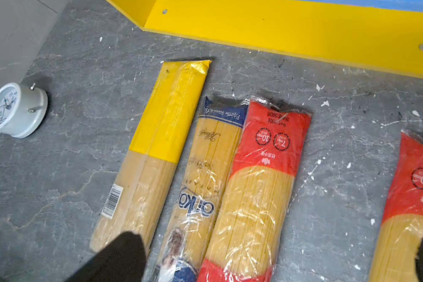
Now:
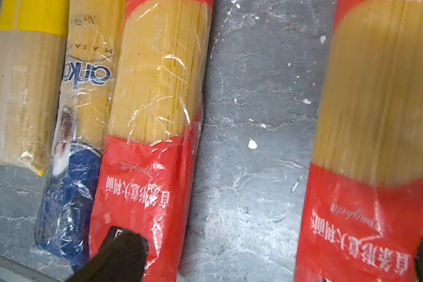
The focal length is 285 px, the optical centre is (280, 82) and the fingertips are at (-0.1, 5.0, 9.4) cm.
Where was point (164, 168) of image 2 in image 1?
out of view
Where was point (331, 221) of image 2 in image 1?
out of view
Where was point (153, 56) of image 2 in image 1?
[253, 208]
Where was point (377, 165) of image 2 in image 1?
out of view
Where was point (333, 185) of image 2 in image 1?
out of view
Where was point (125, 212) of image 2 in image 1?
out of view
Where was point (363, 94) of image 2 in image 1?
out of view
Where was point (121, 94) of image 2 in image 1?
[222, 230]
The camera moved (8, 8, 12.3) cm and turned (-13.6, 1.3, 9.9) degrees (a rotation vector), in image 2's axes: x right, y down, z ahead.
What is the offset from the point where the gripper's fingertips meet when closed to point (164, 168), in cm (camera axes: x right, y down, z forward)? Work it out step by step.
In image 1: out of view, so can't triangulate
Depth by eye ≈ 21.8 cm
Right of the camera ≈ -8.8 cm
Down from the camera ≈ 6.1 cm
From the fingertips = (right, down, depth) − fingertips = (-8.8, 6.1, 21.8) − (-0.1, 5.0, 9.4) = (-8.7, 1.1, 12.4) cm
Would closing now pinch that exact spot? no
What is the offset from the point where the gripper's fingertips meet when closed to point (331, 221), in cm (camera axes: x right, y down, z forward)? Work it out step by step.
In image 1: out of view, so can't triangulate
Depth by eye ≈ 18.4 cm
Right of the camera ≈ 3.3 cm
Down from the camera ≈ 8.4 cm
From the fingertips = (right, down, depth) − fingertips = (3.3, 8.4, 18.4) − (-0.1, 5.0, 9.4) = (3.4, 3.4, 9.0) cm
Would closing now pinch that exact spot? no
